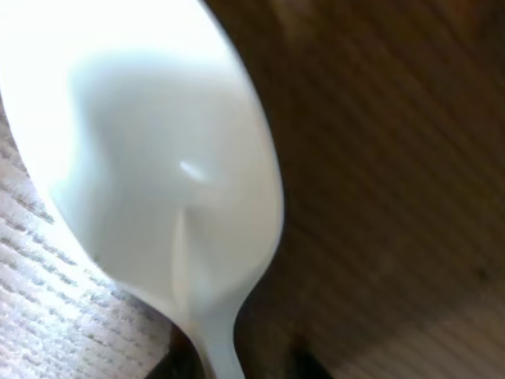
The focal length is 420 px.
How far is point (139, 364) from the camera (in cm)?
9.4
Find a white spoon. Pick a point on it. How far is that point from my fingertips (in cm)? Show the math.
Where the fingertips would meet: at (230, 372), depth: about 9.5 cm
White spoon: at (138, 125), depth: about 6.5 cm
Ahead = object depth - fingertip depth = 6.5 - 9.5 = -3.0 cm
Right of the fingertips: about -1.4 cm
Down from the fingertips: about -4.9 cm
Straight-line distance = sqrt(ahead^2 + right^2 + down^2) = sqrt((-3.0)^2 + (-1.4)^2 + (-4.9)^2) = 5.9 cm
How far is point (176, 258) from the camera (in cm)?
7.6
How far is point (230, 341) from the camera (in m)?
0.087
